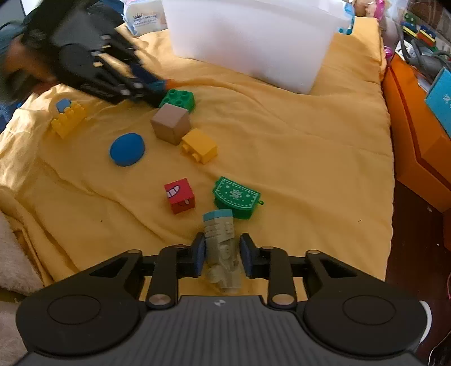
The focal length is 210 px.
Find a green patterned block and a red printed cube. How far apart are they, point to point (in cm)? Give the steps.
Green patterned block: pixel (232, 196), depth ≈ 16.7 cm
Red printed cube: pixel (180, 196), depth ≈ 16.7 cm
Offset across the image ≈ 4.2 cm
Depth offset = 16.7 - 16.7 = 0.0 cm
Total distance = sqrt(offset across the image^2 + depth offset^2) = sqrt(4.2^2 + 0.0^2) = 4.2 cm
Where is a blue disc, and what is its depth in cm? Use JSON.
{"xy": [127, 149], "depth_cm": 20.2}
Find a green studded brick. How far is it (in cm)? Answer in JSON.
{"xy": [180, 98], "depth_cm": 22.3}
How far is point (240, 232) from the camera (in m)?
0.17
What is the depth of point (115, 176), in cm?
19.5
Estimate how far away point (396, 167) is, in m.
0.22
